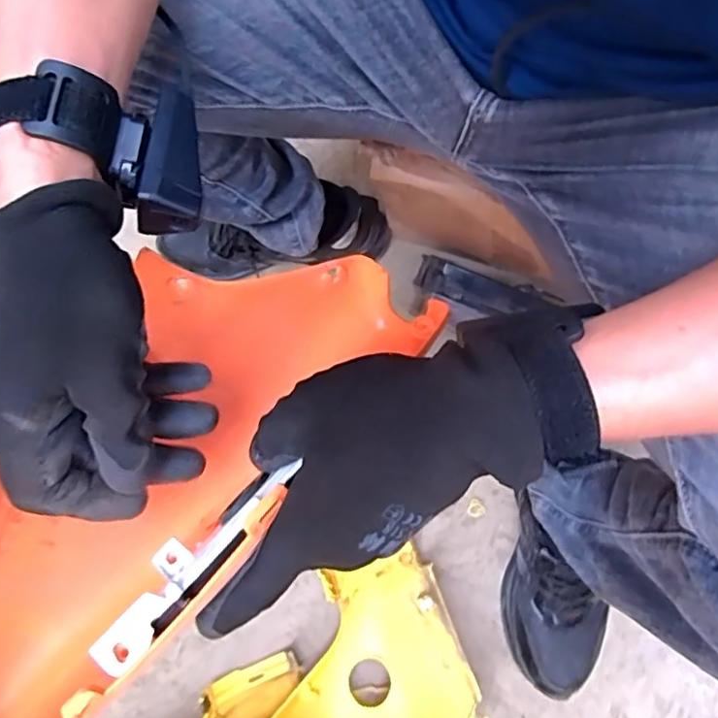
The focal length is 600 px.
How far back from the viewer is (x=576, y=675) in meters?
0.62

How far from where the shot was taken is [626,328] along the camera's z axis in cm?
22.9

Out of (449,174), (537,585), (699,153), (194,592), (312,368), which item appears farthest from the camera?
(537,585)

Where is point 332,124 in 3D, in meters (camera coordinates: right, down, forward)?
(-0.020, -0.177, 0.429)

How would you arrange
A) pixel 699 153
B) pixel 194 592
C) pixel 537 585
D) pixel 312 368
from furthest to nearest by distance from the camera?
pixel 537 585 > pixel 312 368 > pixel 699 153 > pixel 194 592

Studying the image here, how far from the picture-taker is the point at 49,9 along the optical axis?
24.3cm

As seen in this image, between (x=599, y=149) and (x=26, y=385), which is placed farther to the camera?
(x=599, y=149)

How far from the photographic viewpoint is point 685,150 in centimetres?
32.1

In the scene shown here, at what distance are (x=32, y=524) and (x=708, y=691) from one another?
670mm

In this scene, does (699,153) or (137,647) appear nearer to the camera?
(137,647)

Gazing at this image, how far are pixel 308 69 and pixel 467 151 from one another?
0.12 m

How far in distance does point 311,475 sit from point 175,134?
0.576ft

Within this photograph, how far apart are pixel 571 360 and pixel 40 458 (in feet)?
0.70

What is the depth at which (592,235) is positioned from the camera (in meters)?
0.36

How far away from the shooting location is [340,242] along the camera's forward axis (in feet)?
2.10

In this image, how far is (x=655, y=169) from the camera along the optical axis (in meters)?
0.33

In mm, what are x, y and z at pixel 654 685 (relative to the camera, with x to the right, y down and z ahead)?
(297, 322, 658)

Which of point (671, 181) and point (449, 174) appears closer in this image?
point (671, 181)

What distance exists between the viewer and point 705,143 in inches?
12.37

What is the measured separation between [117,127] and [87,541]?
21.3 centimetres

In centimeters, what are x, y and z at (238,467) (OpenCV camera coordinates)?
(-7.2, 6.1, 36.3)

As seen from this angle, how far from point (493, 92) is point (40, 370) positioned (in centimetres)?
27.7

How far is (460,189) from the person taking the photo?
1.734 ft
